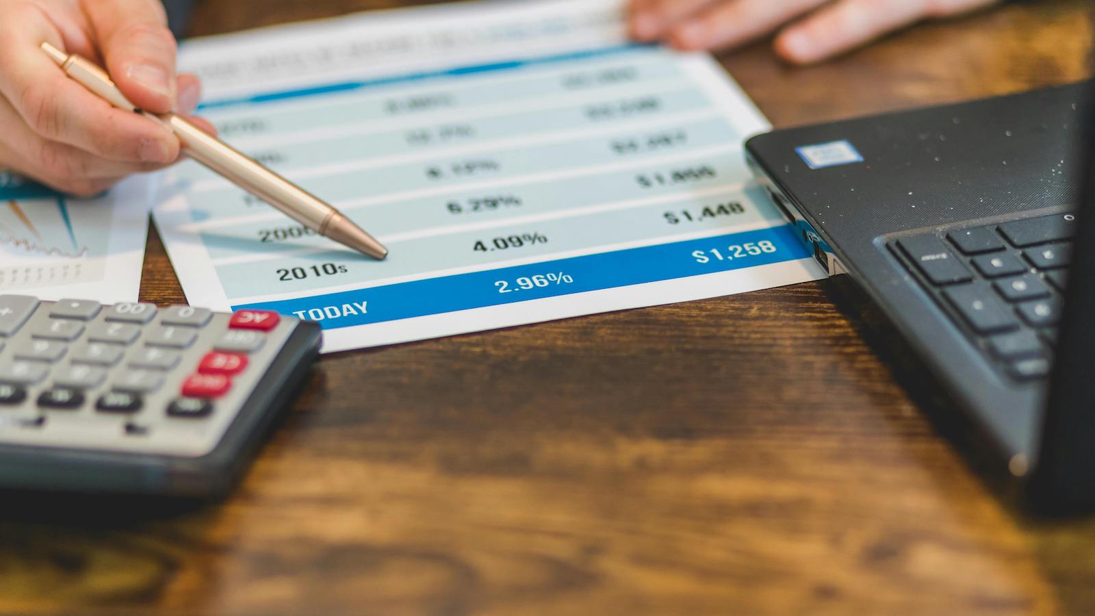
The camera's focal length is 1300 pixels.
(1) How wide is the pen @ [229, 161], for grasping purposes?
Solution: 0.9 cm
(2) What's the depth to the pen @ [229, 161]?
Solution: 45.3 cm
